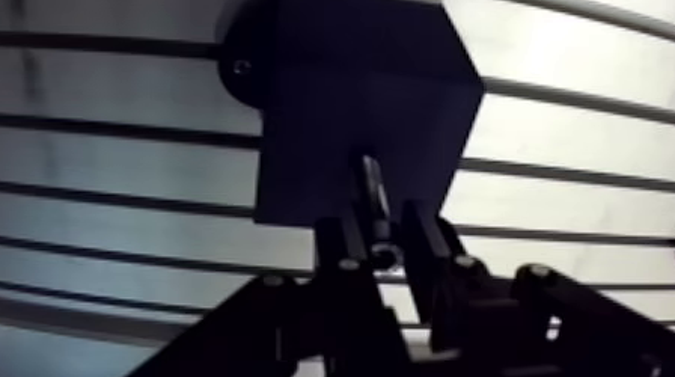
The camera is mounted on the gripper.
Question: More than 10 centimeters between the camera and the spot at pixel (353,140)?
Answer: Yes.

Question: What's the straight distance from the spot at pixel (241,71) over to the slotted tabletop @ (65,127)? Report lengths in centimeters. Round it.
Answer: From the spot at pixel (241,71) to the slotted tabletop @ (65,127) it is 11 centimeters.

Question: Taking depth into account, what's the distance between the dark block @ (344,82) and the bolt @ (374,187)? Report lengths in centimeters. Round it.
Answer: In the real scene, the dark block @ (344,82) and the bolt @ (374,187) are separated by 4 centimeters, point to point.

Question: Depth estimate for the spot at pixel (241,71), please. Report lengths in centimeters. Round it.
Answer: The camera's distance to the spot at pixel (241,71) comes out to 25 centimeters.

